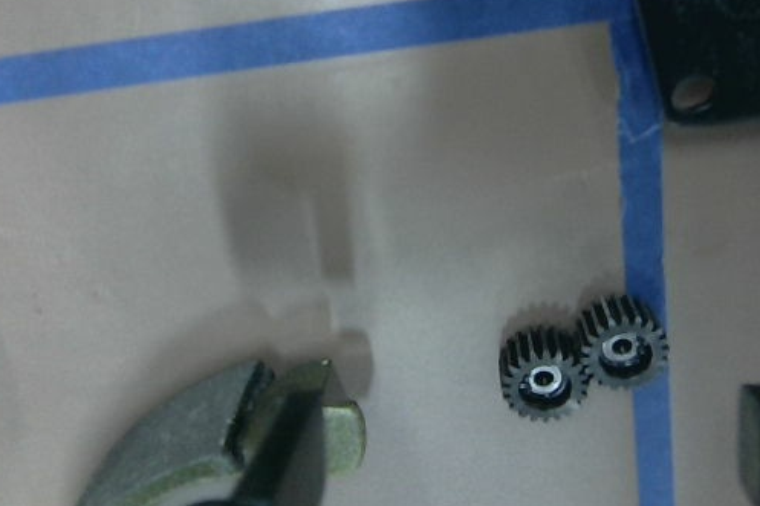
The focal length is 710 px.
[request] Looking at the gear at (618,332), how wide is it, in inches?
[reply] 0.8 in
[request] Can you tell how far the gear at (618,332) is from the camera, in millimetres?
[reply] 168 mm
